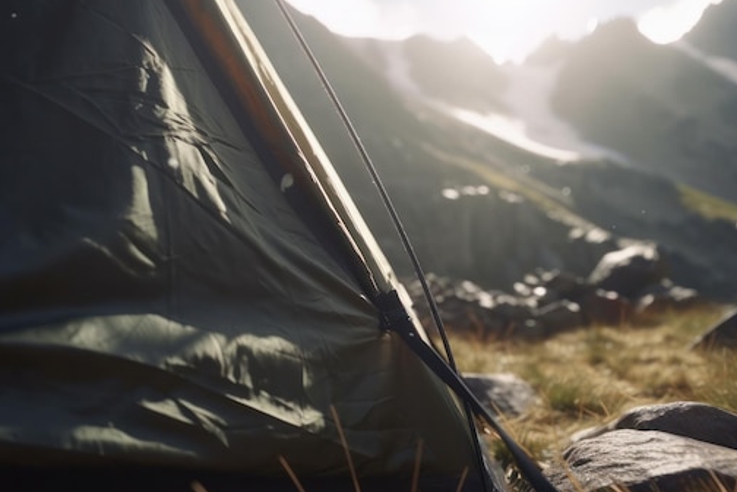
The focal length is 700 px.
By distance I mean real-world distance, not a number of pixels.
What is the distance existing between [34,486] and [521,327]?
11.7 m

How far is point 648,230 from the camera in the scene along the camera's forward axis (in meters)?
65.1

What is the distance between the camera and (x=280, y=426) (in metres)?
2.72

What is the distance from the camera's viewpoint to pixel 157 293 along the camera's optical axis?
2.72m

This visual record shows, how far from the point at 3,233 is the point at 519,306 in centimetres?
1307

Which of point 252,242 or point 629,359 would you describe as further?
point 629,359

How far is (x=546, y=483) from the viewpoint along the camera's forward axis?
245 centimetres

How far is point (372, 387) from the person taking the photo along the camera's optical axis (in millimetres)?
3065

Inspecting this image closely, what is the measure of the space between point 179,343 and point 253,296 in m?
0.44

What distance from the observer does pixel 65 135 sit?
2.74 m

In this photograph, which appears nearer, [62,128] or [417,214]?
[62,128]

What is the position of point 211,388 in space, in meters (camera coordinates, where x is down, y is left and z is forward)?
(0.53, 0.58, 2.61)

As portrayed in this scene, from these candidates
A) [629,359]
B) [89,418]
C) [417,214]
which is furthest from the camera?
[417,214]

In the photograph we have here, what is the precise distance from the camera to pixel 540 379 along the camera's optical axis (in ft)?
22.7

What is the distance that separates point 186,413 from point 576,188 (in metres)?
80.6

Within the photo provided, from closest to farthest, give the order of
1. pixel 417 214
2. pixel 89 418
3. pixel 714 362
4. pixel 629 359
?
pixel 89 418, pixel 714 362, pixel 629 359, pixel 417 214

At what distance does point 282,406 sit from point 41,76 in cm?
159

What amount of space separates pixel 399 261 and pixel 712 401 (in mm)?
19022

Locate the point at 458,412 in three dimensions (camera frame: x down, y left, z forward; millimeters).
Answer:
(798, -433, 3350)

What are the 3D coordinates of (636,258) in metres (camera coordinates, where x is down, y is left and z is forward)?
(0.35, -7.55, 19.61)

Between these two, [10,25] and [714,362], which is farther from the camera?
[714,362]

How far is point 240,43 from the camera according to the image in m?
3.26

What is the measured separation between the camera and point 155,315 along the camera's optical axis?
2.66m
